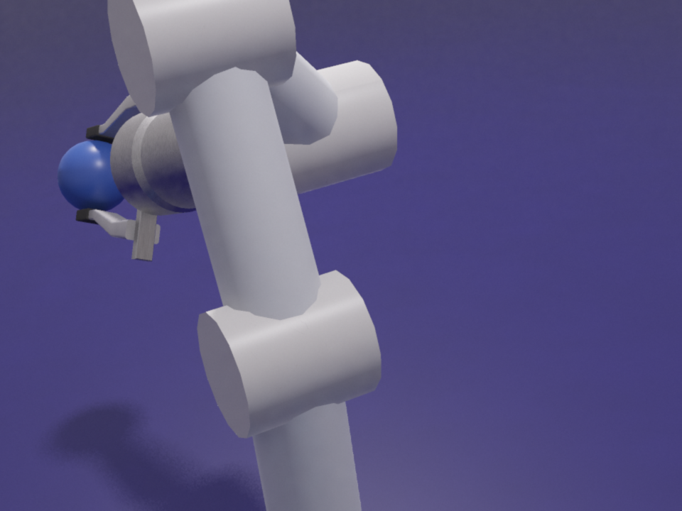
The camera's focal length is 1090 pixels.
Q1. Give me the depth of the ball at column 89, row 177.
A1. 75.9 centimeters

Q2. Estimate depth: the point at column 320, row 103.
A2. 52.9 centimeters

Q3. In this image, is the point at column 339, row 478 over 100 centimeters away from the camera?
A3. no

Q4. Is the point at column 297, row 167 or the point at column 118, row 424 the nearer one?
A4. the point at column 297, row 167

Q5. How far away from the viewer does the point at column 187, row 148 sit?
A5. 47.1 centimeters

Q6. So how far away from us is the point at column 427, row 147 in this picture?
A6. 127.4 centimeters

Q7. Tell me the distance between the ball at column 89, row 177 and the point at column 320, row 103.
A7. 28.3 centimeters

